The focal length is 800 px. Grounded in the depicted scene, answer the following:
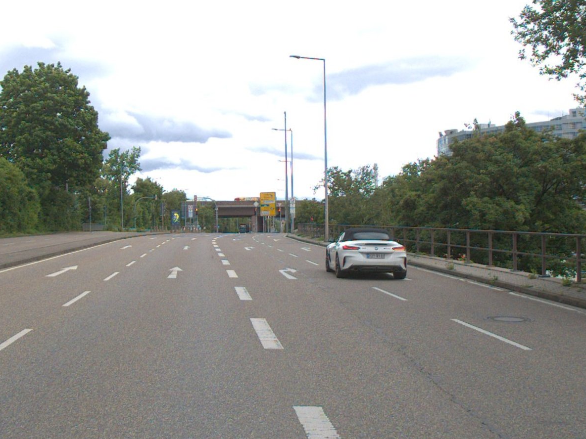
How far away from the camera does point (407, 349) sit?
985 centimetres

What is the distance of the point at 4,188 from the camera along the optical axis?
59.1 metres

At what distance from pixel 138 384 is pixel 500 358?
4.29 meters

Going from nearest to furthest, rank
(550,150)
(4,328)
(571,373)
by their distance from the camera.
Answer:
(571,373)
(4,328)
(550,150)

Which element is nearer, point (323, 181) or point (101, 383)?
point (101, 383)

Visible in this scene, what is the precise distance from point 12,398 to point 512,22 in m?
13.5

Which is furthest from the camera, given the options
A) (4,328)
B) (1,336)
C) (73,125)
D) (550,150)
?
(73,125)

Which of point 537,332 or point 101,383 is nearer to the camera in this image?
point 101,383

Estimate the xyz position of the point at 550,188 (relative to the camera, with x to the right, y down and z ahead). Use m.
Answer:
(10.20, -1.19, 32.64)

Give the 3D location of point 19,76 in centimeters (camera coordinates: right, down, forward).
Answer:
(-2704, -1353, 7730)

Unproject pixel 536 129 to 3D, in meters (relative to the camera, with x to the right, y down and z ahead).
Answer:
(10.26, -3.63, 34.59)

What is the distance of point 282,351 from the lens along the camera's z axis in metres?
9.50

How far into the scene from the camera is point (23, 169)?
73297mm

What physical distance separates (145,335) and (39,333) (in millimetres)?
1463

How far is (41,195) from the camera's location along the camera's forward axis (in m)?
73.6

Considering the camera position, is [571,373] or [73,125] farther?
[73,125]

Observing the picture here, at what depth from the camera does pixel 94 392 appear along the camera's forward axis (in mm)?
7024

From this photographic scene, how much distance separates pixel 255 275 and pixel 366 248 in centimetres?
365

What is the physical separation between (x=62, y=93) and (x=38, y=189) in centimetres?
902

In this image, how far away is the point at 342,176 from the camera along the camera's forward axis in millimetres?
68144

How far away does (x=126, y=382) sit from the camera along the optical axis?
747 centimetres

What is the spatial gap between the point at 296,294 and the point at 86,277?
273 inches

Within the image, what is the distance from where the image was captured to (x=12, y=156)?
7389 centimetres
